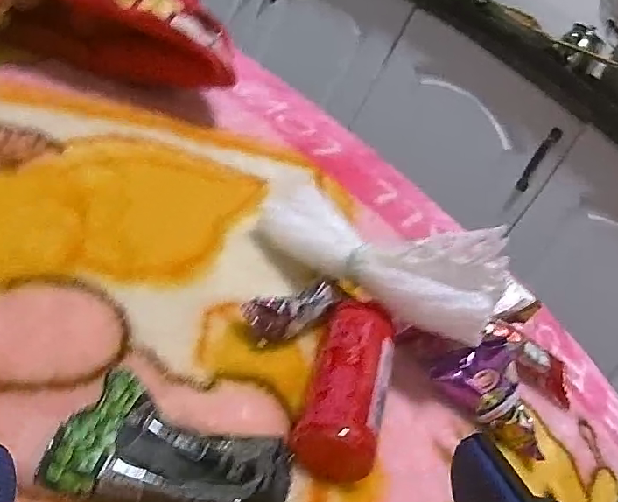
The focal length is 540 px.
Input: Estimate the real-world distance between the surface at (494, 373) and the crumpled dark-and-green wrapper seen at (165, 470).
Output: 18.6 centimeters.
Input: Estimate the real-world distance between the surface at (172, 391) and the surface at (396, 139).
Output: 90.7 centimeters.
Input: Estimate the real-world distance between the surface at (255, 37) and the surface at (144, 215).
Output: 109.4 centimeters.
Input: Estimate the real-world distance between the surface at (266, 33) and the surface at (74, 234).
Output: 110.5 centimeters.
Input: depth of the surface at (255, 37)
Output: 124.3 centimeters.
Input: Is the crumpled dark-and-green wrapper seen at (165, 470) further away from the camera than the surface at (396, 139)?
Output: No.
